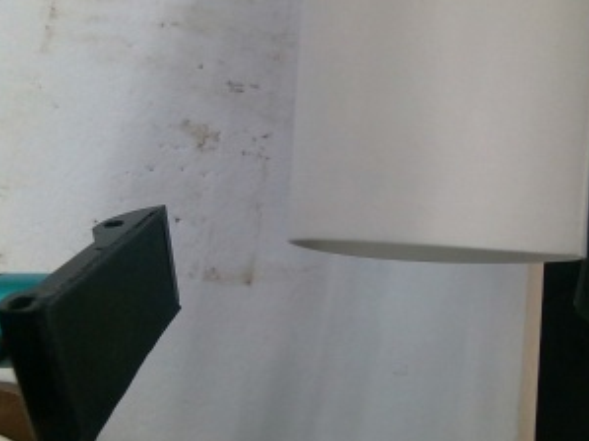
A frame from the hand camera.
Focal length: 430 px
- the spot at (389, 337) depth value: 203 mm
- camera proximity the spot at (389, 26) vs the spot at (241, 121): the spot at (389, 26)
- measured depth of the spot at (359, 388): 199 mm
